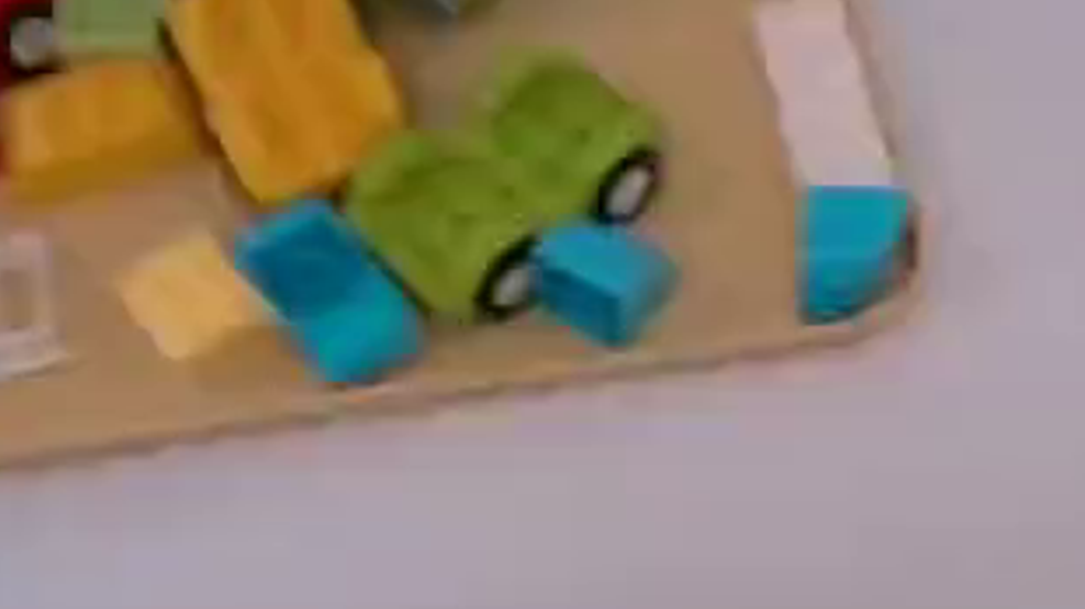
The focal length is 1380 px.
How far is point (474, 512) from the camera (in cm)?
40.2
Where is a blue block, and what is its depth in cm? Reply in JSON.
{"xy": [603, 281], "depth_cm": 40.0}
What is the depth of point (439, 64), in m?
0.47
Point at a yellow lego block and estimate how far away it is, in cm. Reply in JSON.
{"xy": [299, 99], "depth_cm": 43.3}
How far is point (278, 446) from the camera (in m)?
0.41
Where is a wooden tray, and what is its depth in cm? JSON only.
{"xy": [663, 22], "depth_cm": 48.2}
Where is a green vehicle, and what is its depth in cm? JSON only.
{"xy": [453, 204], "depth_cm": 41.9}
